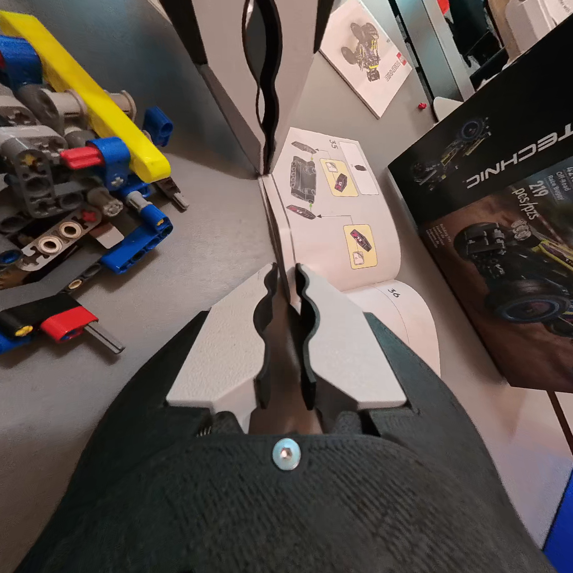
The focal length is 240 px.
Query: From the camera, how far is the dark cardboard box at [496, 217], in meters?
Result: roughly 0.187 meters
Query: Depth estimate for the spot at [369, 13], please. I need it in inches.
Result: roughly 11.2 inches
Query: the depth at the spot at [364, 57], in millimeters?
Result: roughly 263 millimeters
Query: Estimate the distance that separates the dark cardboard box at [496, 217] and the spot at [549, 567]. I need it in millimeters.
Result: roughly 214 millimeters
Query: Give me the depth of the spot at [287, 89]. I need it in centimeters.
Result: roughly 13.0 centimeters
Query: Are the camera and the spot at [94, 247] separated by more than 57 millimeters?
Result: yes
